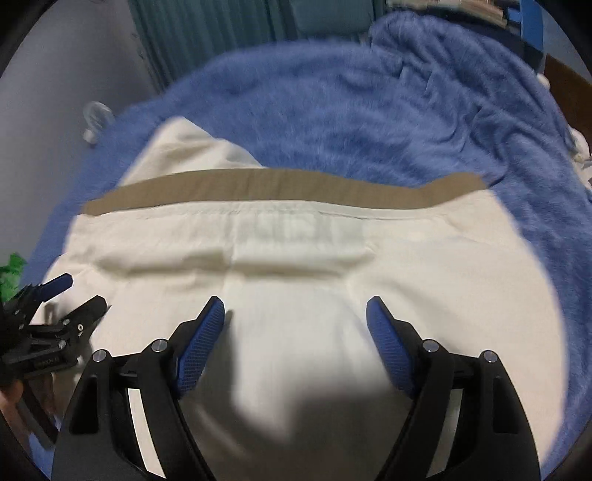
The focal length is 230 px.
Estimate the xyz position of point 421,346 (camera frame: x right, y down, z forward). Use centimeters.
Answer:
(4.6, 3.9, 7.0)

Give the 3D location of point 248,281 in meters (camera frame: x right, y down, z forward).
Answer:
(-0.029, 0.023, 0.135)

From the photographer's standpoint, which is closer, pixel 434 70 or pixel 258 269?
pixel 258 269

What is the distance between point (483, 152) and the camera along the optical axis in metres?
0.260

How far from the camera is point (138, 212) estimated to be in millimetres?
149

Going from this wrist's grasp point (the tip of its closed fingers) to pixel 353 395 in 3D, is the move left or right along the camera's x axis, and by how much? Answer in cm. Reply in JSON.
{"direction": "right", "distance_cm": 2.6}

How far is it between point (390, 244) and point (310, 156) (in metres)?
0.181

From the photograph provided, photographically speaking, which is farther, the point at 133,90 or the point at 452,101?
the point at 133,90

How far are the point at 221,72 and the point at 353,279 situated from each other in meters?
0.579

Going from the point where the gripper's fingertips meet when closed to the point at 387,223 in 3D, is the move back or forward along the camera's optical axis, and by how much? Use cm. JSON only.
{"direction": "forward", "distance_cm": 2.5}

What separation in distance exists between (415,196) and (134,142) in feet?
2.107

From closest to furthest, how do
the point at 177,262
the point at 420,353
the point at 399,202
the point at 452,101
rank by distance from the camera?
the point at 420,353 → the point at 177,262 → the point at 399,202 → the point at 452,101

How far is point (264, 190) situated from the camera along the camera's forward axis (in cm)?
15.4

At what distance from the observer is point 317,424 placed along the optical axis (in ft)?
0.262

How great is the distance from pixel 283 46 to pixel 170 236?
0.612m

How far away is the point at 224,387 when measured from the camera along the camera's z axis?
0.091 m

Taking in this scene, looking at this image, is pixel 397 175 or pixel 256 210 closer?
pixel 256 210

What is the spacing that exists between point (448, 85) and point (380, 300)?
46.3 cm

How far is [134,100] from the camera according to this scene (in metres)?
1.464

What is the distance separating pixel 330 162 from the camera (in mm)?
266

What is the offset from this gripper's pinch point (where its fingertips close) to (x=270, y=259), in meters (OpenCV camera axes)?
(-0.017, -0.026, 0.009)

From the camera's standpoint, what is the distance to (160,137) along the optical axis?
7.38 inches

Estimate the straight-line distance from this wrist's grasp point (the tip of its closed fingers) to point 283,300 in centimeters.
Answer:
1.0

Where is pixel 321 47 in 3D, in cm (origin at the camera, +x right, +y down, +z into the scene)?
(6.3, -49.6, 42.1)

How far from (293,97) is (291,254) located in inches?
13.99

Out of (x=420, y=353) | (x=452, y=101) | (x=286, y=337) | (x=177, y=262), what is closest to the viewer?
(x=420, y=353)

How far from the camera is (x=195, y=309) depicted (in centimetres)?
12.0
